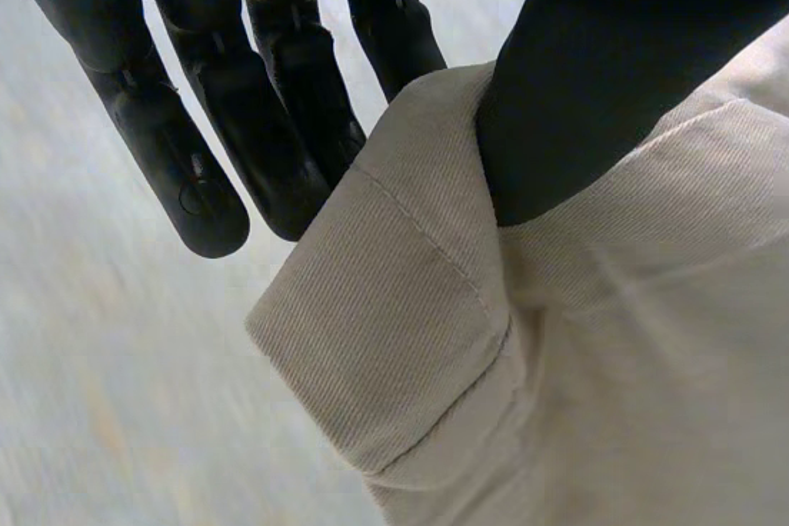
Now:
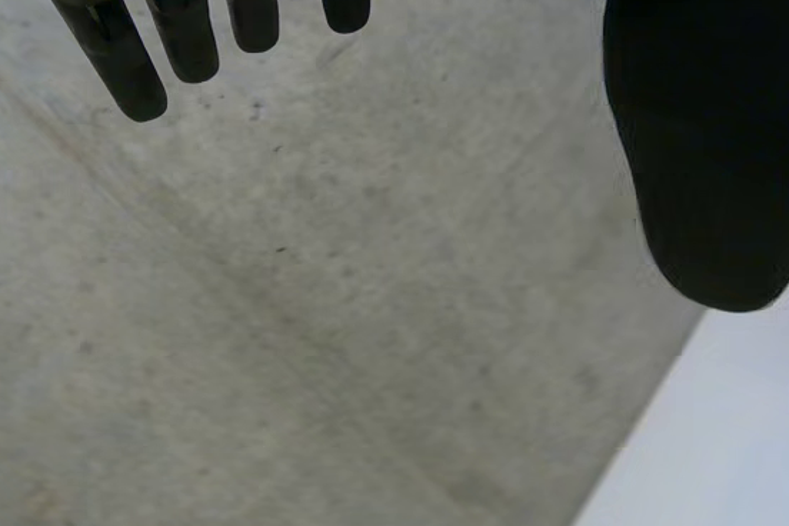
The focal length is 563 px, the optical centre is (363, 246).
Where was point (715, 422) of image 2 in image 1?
out of view
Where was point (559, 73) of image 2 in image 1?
out of view
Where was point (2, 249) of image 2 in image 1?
[272, 277]
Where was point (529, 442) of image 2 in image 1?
out of view
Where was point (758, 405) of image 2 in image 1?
out of view
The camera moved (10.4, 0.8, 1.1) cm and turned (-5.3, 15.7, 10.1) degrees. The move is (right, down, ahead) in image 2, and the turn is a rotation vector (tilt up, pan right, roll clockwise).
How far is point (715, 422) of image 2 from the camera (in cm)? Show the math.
Match in image 1: out of view, so can't triangulate
Depth ≈ 51.3 cm
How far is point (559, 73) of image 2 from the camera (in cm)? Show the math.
Match in image 1: out of view, so can't triangulate
Depth ≈ 77.6 cm
